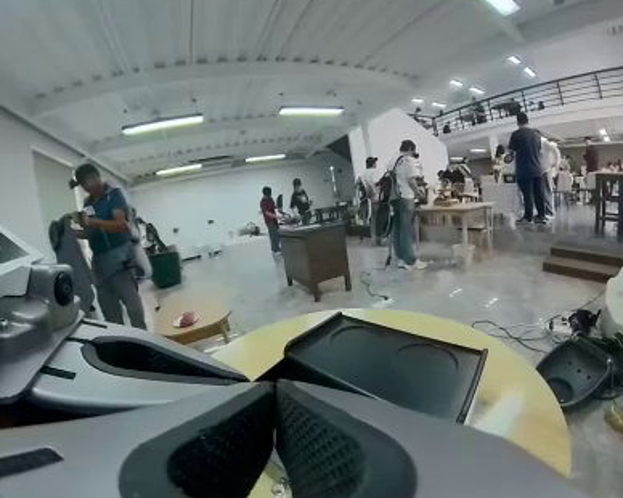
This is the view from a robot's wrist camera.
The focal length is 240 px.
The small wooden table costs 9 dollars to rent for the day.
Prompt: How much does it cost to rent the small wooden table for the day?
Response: 9 dollars

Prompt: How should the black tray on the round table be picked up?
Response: Grip it firmly by its raised rim and keep it level as you lift.

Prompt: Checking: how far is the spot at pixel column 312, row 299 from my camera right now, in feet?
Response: 8.6

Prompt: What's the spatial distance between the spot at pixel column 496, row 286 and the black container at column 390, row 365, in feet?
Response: 8.4

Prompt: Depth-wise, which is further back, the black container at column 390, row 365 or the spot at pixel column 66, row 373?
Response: black container at column 390, row 365

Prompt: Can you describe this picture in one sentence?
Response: A gripper is held over a round yellow table with a black tray on it, in a large bright hall where several people stand around desks and tables.

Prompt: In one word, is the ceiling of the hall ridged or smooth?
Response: Ridged

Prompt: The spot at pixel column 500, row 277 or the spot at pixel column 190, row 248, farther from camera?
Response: spot at pixel column 190, row 248

